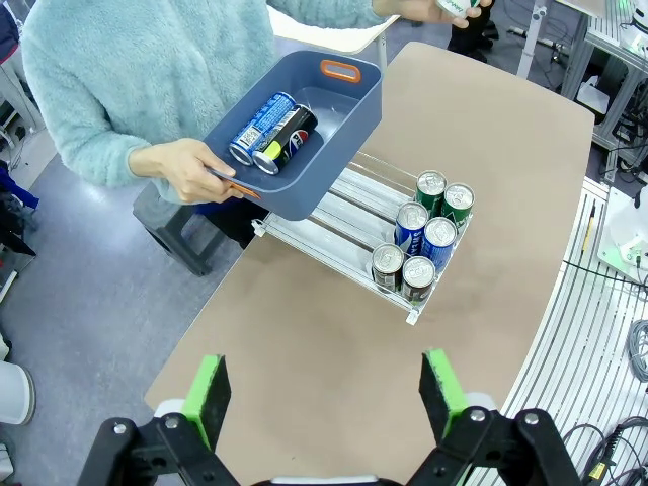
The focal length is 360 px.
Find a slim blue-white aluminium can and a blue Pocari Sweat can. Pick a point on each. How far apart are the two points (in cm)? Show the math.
Slim blue-white aluminium can: at (250, 139), depth ≈ 54.7 cm
Blue Pocari Sweat can: at (412, 213), depth ≈ 57.5 cm
Gap in the image plane ≈ 28.3 cm
Depth gap = 57.5 − 54.7 = 2.8 cm
Distance = √(gap in the image plane² + depth gap²) = √(28.3² + 2.8²) = 28.4 cm
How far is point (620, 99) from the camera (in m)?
1.297
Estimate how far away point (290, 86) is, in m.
0.619
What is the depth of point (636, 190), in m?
1.531
